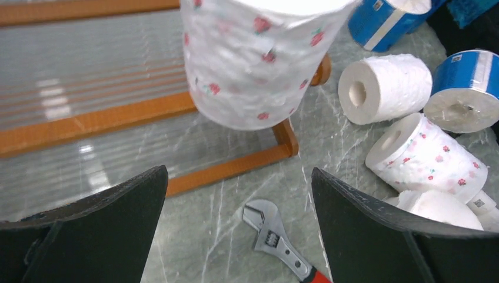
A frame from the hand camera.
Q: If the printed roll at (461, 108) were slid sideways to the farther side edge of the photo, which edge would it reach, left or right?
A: left
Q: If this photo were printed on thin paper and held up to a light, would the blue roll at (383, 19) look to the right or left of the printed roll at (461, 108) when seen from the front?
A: left
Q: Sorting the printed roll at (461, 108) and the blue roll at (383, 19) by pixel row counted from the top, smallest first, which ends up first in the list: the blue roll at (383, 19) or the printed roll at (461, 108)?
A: the blue roll
